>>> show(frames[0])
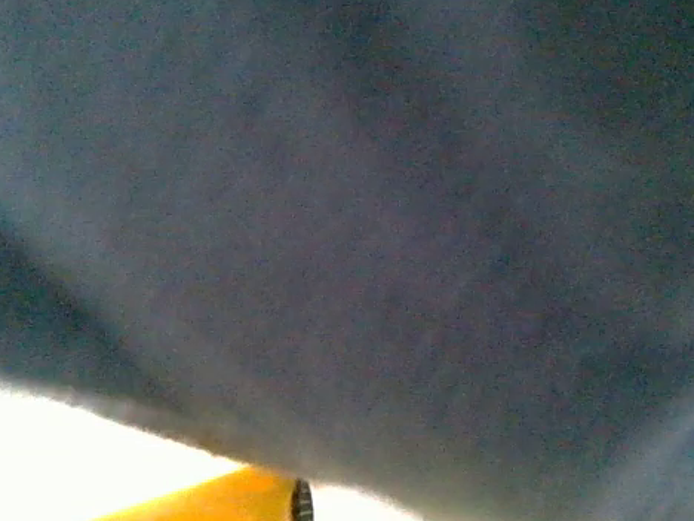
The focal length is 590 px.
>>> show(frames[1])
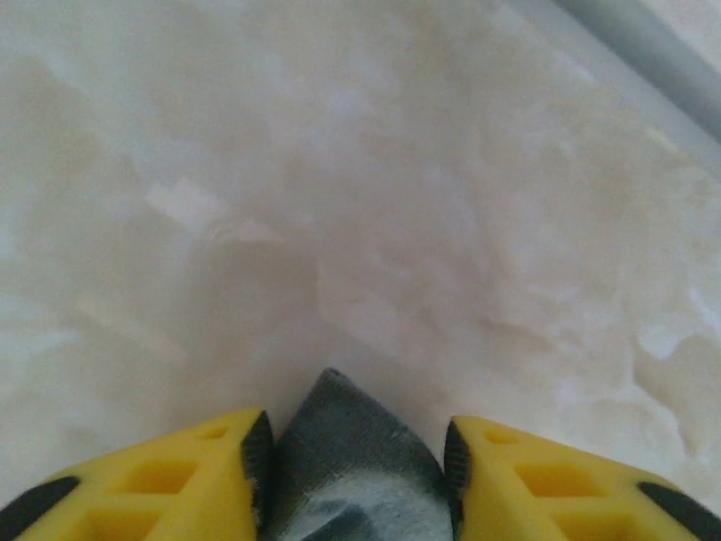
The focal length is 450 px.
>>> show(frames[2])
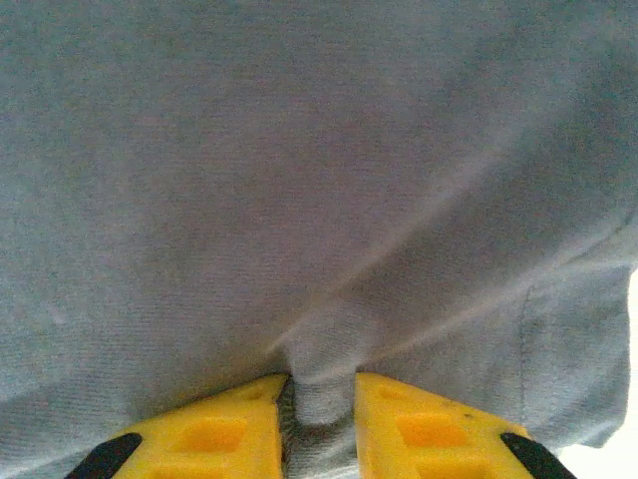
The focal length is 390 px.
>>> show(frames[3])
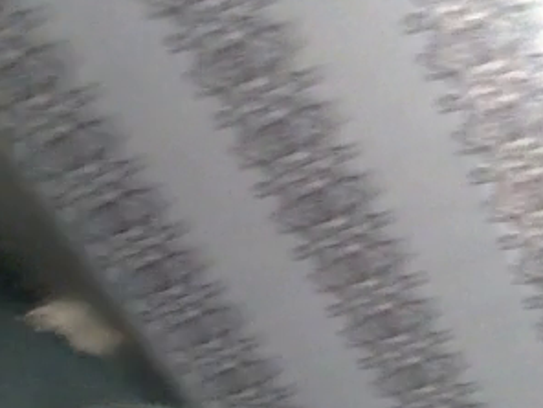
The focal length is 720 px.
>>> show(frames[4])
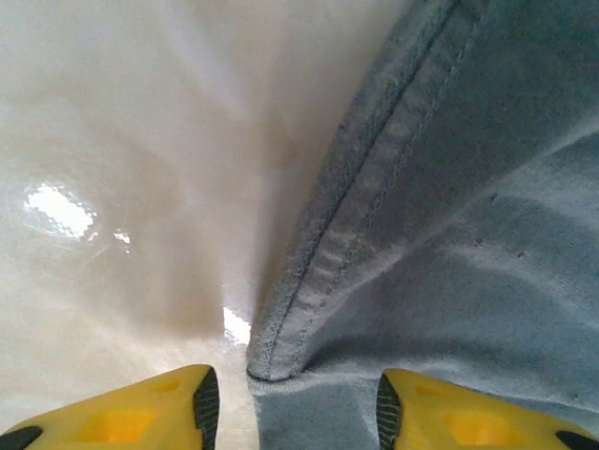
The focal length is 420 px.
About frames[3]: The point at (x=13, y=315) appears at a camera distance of 21.2 in.
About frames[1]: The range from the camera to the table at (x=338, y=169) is 3.9 in.
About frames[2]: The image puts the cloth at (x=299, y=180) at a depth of 2.9 in.
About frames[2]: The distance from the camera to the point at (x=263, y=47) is 2.6 in.
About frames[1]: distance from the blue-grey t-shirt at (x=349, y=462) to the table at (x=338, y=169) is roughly 2.4 in
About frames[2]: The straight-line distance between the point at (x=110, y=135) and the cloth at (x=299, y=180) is 1.3 in.
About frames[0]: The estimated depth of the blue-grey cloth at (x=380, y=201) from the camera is 2.4 in.
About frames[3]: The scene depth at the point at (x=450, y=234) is 20.8 in.
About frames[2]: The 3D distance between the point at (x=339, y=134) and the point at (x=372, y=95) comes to 0.4 in.
